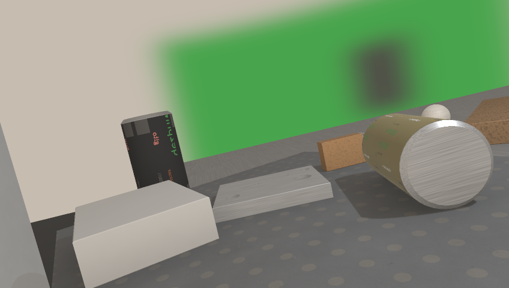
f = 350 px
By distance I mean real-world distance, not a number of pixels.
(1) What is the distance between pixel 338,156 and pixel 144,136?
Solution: 24.8 cm.
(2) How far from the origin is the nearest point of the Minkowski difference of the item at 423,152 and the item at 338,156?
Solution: 8.0 cm.
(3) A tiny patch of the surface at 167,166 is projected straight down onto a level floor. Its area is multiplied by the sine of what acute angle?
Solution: 0°.
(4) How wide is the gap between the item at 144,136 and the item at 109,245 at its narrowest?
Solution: 1.4 cm.
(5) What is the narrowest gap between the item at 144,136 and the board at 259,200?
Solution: 5.0 cm.
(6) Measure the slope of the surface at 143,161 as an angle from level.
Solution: 90°.
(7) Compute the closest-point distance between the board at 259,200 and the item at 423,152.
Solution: 4.4 cm.
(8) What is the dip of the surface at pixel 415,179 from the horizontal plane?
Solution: 90°.
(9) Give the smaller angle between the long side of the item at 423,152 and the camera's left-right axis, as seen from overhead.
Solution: 86°.
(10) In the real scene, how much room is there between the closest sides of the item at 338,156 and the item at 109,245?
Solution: 18.7 cm.
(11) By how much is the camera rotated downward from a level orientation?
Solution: 6°.
